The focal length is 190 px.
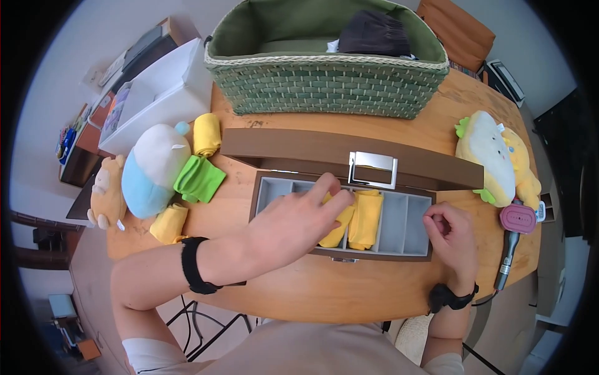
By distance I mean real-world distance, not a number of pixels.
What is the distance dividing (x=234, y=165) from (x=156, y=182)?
165 millimetres

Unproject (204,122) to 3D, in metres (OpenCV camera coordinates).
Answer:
(-0.209, -0.155, 0.343)

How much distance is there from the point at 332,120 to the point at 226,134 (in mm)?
230

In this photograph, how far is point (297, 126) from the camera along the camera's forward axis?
36.7 cm

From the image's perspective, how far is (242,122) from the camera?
1.233 feet

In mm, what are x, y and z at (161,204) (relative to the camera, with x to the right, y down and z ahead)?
(-282, 17, 302)

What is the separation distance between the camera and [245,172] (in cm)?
35.7

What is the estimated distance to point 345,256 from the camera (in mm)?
282

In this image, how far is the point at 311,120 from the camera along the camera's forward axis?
0.360 metres

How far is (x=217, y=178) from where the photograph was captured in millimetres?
344

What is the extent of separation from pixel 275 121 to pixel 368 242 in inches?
11.45

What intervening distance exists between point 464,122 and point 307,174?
383 mm

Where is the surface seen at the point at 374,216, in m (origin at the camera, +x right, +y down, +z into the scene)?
(0.105, 0.031, 0.272)

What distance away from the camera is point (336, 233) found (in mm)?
282

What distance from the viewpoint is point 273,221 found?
0.685 feet

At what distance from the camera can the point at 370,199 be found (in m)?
0.269
